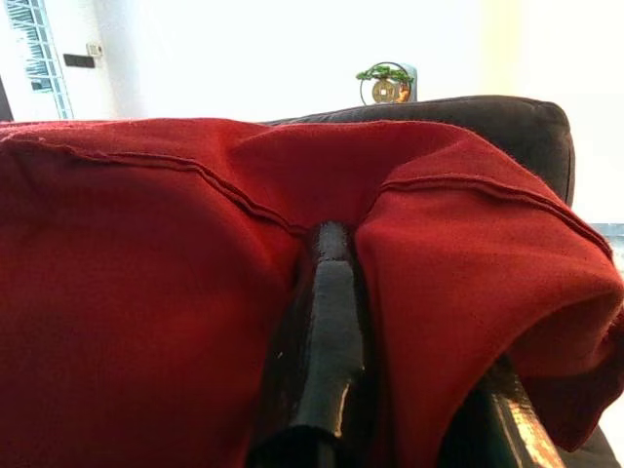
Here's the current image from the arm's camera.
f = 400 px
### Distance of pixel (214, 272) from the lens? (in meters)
~0.081 meters

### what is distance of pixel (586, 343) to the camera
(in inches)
~2.6 inches

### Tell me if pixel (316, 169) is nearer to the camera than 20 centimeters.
yep

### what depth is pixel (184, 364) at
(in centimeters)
~7.0 centimeters

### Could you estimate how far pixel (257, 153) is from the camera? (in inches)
~4.1 inches

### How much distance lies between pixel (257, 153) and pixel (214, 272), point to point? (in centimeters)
~3.8 centimeters

